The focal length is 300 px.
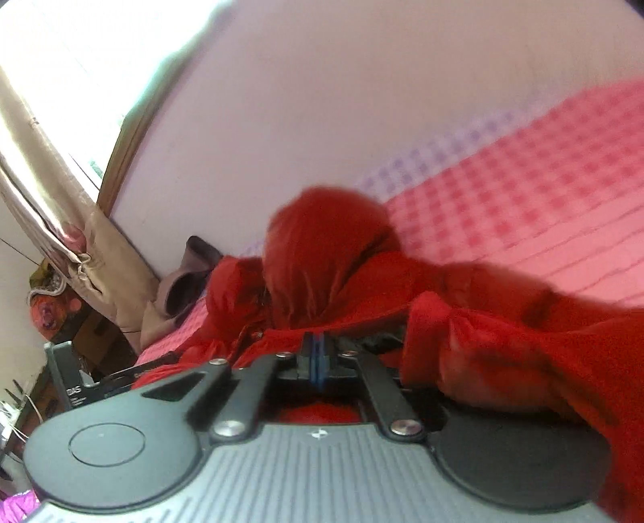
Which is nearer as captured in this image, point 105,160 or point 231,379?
point 231,379

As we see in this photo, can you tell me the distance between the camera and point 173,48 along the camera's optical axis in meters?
0.361

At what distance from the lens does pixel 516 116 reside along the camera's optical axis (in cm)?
27.2

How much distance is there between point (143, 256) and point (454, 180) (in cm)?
84.0

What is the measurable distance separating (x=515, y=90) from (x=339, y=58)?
0.242 metres

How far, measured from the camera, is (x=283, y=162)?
463 mm

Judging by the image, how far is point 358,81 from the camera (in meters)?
0.337

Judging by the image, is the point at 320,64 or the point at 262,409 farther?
the point at 320,64

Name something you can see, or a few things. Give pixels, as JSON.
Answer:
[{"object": "beige curtain", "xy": [36, 188]}]

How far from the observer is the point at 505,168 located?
0.846 feet

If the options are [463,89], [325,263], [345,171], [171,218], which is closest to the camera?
[325,263]

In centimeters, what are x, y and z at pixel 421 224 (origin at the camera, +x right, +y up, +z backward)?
(11.4, 5.2, -29.7)

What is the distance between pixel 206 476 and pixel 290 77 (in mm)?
453

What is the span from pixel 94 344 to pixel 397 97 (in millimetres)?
1183

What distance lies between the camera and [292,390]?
0.281ft

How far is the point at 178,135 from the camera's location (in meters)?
0.482

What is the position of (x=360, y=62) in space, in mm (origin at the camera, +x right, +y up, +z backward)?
(62, 280, -317)

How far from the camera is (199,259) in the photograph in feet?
2.091
